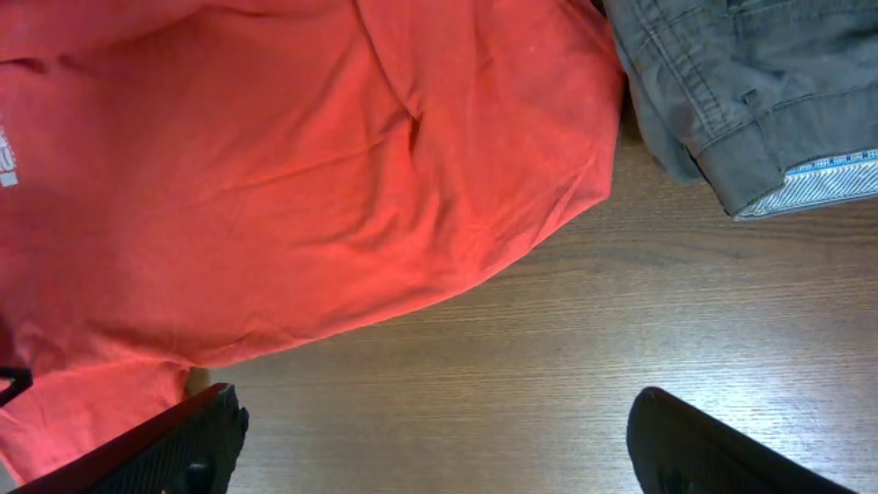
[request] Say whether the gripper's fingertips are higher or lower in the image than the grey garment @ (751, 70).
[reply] Lower.
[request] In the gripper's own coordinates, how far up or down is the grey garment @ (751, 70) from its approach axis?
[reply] Up by 5.9 centimeters.
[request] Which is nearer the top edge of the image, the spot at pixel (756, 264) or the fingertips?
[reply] The spot at pixel (756, 264).
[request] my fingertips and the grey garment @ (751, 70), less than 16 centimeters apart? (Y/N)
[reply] N.
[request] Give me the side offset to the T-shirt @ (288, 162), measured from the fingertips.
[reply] Left by 11.1 centimeters.
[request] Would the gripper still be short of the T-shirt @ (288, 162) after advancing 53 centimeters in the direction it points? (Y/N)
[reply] N.
